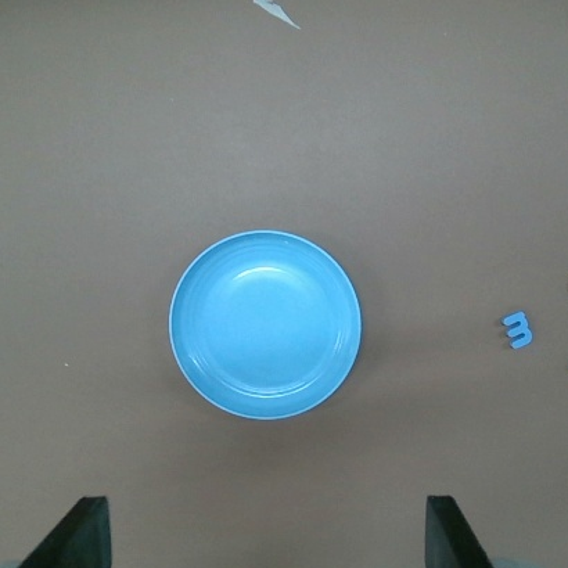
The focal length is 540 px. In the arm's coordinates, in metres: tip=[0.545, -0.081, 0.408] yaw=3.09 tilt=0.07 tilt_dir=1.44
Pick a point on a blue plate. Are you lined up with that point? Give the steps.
Blue plate: at (263, 309)
Going straight down, the gripper lands at: (296, 302)
Error right in the image ~ -0.034 m
Error up in the image ~ -0.007 m
Image right, in the arm's axes = (cos(yaw), sin(yaw)) = (cos(3.09), sin(3.09)) = (-0.999, 0.052)
Image up, in the arm's axes = (-sin(yaw), cos(yaw)) = (-0.052, -0.999)
Move = error right * image right + error up * image up = -0.034 * (-0.999, 0.052) + (-0.007) * (-0.052, -0.999) = (0.034, 0.005) m
Target = tip + move = (0.545, -0.081) + (0.034, 0.005) = (0.579, -0.076) m
Length of the move = sqrt(0.034**2 + 0.005**2) = 0.034 m
Lined up (within 0.02 m)? 0.034 >= 0.02, so no
